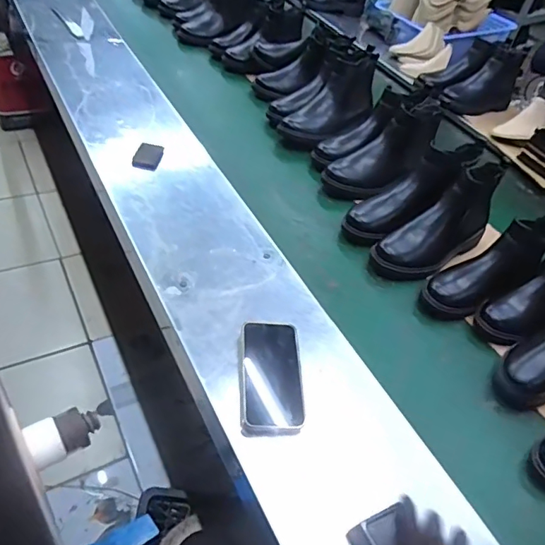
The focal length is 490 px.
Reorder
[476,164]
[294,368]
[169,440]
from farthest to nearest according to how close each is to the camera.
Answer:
[169,440] > [476,164] > [294,368]

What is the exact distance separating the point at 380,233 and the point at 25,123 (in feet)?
6.869

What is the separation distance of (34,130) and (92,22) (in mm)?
1065

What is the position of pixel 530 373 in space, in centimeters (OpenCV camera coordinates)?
(38.4, 15.1, 73.3)

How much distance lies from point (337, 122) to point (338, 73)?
11.1 cm

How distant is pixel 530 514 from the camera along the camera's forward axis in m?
0.625

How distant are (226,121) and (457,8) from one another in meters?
0.980

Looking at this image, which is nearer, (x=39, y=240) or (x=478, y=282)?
(x=478, y=282)

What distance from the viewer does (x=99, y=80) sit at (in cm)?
124.4

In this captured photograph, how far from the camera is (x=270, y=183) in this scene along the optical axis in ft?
3.448

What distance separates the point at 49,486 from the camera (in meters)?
1.216

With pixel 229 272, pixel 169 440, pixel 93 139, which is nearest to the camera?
pixel 229 272

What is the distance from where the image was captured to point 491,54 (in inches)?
52.83

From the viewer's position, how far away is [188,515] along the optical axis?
1.037 meters

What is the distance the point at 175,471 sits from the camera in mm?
1298

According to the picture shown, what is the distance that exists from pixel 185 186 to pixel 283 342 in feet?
1.327

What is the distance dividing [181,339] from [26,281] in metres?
1.264

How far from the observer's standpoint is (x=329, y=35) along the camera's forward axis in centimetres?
128.0

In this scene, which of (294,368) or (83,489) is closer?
(294,368)

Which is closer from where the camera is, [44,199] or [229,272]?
[229,272]

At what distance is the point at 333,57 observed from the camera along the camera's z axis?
1186mm

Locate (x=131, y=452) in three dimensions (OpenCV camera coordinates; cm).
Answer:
(-38.0, 48.5, 133.1)

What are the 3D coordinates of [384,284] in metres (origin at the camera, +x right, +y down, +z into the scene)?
(0.203, 0.021, 0.893)
